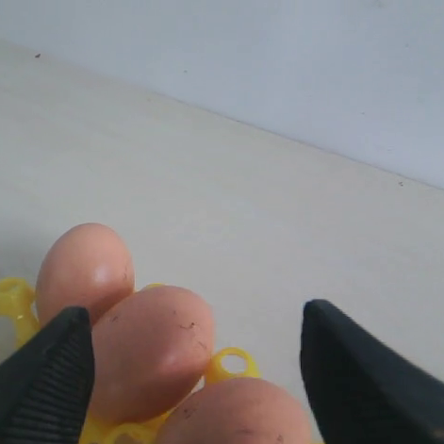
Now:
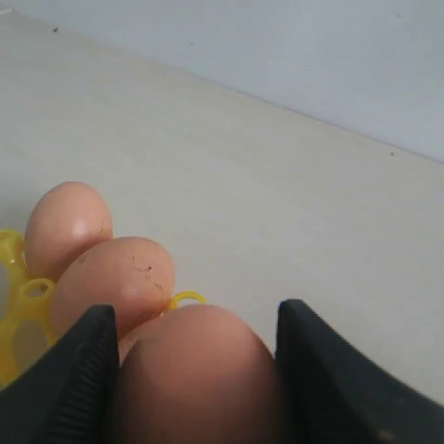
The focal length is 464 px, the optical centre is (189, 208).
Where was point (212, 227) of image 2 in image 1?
[228, 265]
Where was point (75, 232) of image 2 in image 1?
[97, 281]
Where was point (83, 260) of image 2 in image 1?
[115, 317]
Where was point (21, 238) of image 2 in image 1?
[29, 287]
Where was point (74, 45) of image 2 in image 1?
[58, 72]
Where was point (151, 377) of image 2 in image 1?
moved
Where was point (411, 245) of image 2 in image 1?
[437, 280]
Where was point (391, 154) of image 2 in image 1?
[399, 182]
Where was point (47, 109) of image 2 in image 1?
[36, 139]
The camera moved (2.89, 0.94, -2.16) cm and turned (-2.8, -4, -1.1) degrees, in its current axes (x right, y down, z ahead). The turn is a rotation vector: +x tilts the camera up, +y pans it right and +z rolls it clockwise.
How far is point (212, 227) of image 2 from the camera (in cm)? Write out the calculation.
Same point in image 1: (228, 265)
Lens distortion: small
With the camera's turn undone = (228, 265) rotated by (2.8, 4, 1.1) degrees = (260, 244)
Shift in x = 260 - 212 = 48 px
Pixels from centre = 260 - 189 = 71 px
Depth = (focal length * move right - pixels from centre * move ahead) / shift = (464 * 2.89 - 71 * (-2.16)) / 48 = (1340.96 - (-153.36)) / 48 = 1494.32 / 48 = 31.1 cm
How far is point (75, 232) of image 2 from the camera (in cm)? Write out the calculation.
Same point in image 1: (97, 281)
Lens distortion: small
With the camera's turn undone = (97, 281) rotated by (2.8, 4, 1.1) degrees = (130, 256)
Shift in x = 130 - 75 = 55 px
Pixels from centre = 130 - 189 = -59 px
Depth = (focal length * move right - pixels from centre * move ahead) / shift = (464 * 2.89 - (-59) * (-2.16)) / 55 = (1340.96 - 127.44) / 55 = 1213.52 / 55 = 22.1 cm
